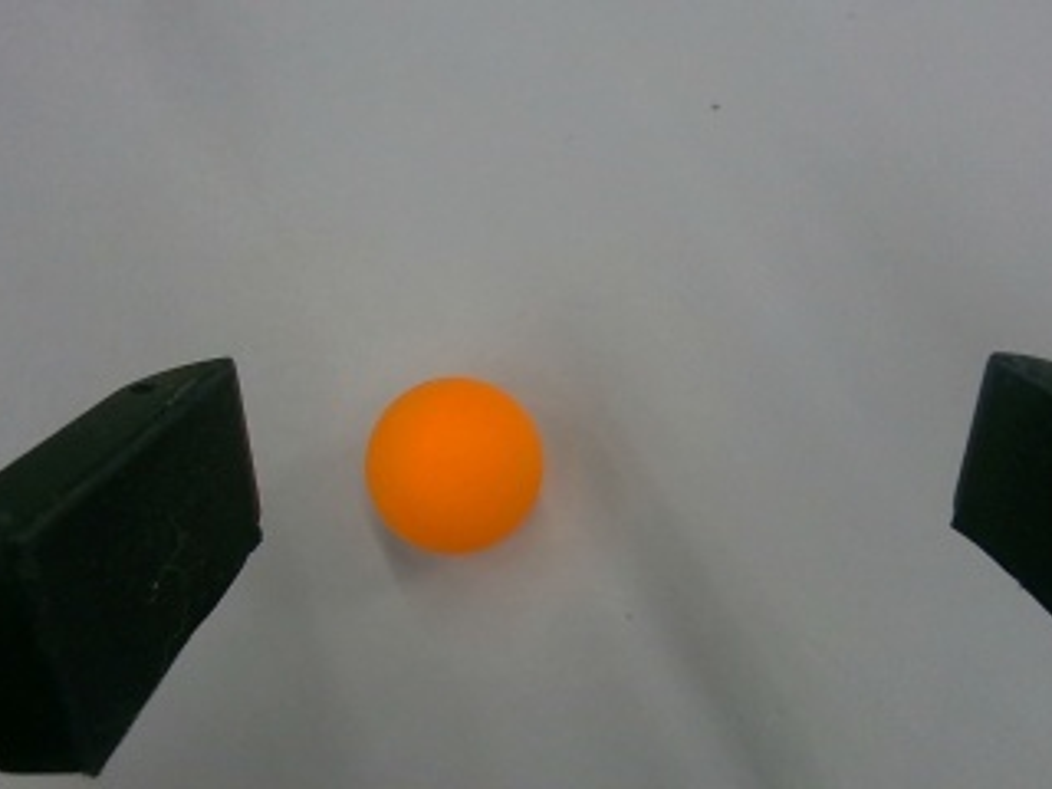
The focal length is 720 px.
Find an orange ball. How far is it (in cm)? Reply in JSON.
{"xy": [455, 438], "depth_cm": 15.0}
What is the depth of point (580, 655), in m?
0.170
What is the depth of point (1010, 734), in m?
0.164
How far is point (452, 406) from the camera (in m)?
0.154
